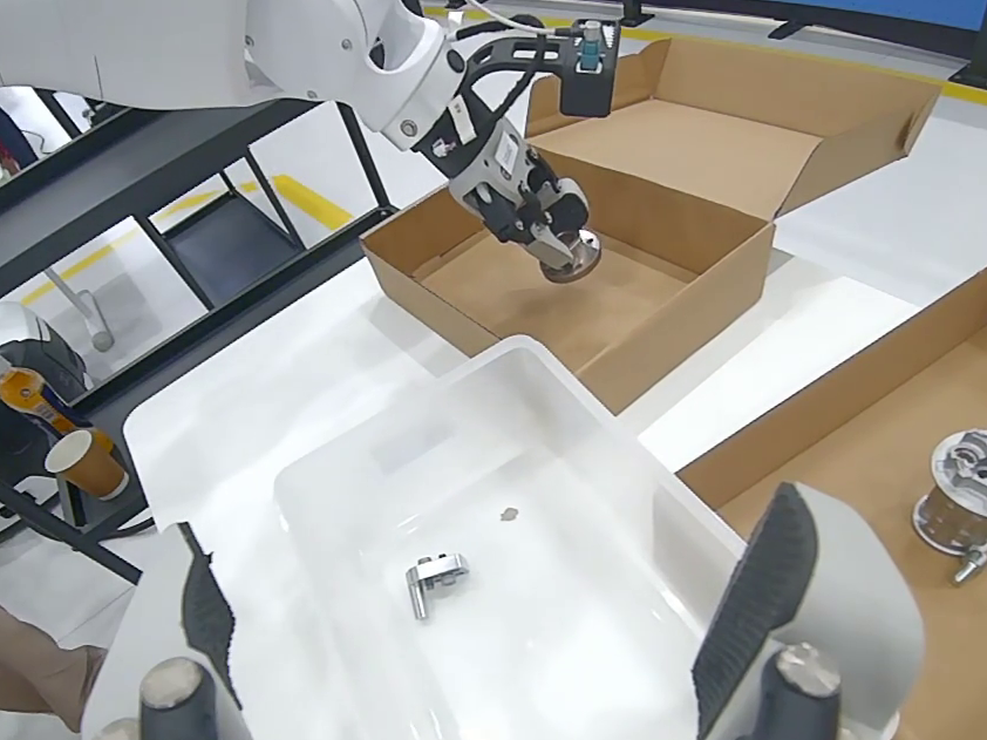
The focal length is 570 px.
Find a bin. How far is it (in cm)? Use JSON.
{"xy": [672, 494], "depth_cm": 28.8}
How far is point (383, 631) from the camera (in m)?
0.38
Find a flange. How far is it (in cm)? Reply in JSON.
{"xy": [578, 262], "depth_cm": 50.2}
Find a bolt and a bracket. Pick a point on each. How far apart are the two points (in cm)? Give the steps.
Bolt: pixel (971, 565), depth ≈ 30.5 cm
Bracket: pixel (435, 578), depth ≈ 38.2 cm
Offset across the image ≈ 31.1 cm
Depth offset = 38.2 - 30.5 = 7.7 cm
Distance = sqrt(offset across the image^2 + depth offset^2) = sqrt(31.1^2 + 7.7^2) = 32.0 cm
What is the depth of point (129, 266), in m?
2.38
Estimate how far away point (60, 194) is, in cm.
78.5
